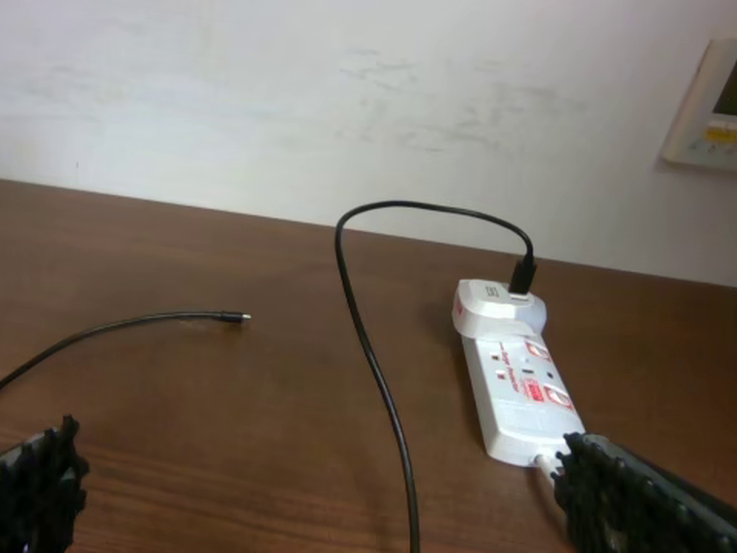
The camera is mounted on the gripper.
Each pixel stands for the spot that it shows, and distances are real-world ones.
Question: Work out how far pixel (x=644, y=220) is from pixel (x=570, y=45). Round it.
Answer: 23 centimetres

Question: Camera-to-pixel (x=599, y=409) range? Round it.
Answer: 40 centimetres

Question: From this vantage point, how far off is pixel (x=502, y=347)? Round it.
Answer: 40 centimetres

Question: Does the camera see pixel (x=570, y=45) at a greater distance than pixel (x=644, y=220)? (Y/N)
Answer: N

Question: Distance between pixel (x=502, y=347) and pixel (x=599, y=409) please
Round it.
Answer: 9 centimetres

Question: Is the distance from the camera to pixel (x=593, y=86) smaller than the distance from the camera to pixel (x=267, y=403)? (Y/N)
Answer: N

